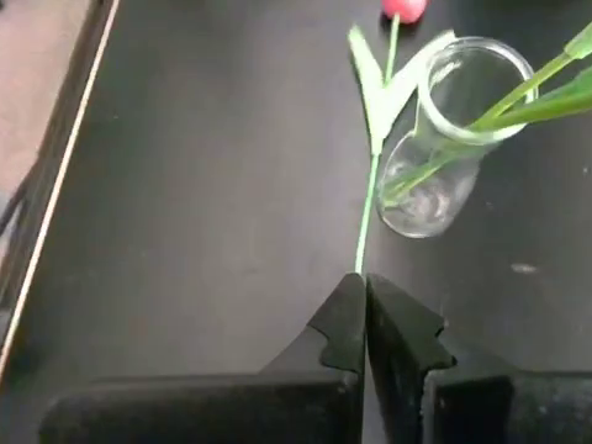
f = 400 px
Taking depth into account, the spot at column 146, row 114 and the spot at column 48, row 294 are 16 cm apart.
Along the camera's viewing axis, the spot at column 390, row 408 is 8 cm out.
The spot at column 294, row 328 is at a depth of 28 cm.
